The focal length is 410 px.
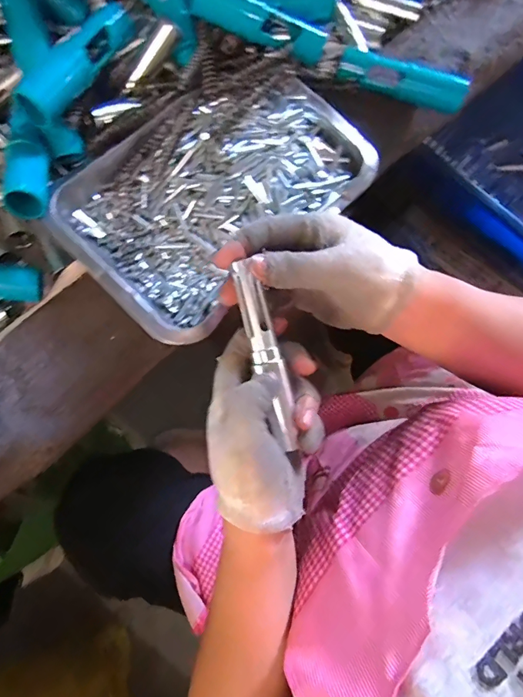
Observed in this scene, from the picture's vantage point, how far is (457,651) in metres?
0.18

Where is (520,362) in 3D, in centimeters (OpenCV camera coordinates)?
(19.6, 1.1, 30.8)

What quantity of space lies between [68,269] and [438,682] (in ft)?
1.21

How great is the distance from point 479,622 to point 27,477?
33.8 centimetres

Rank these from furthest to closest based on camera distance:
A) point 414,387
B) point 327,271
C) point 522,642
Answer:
point 414,387 > point 327,271 > point 522,642

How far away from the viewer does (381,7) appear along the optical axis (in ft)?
1.44

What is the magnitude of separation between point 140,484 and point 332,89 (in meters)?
0.54

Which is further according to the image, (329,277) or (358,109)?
(358,109)

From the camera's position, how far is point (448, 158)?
69.1 cm

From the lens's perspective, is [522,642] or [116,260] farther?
[116,260]

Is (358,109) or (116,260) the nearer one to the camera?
(116,260)

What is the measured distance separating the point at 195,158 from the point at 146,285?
0.12 meters

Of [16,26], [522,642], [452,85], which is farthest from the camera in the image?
[452,85]

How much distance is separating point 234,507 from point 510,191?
0.79m

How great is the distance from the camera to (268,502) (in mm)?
234

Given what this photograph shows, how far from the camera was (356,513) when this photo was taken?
27.6 cm

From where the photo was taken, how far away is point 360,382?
537 mm

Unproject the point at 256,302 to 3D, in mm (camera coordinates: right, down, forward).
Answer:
(-3, -29, 261)

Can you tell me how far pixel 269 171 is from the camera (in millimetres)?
348

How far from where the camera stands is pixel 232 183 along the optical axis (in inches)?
13.79

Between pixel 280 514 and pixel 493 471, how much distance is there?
11.7cm

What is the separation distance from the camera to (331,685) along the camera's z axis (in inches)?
8.13

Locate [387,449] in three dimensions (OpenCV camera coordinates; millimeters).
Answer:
(96, 77, 308)
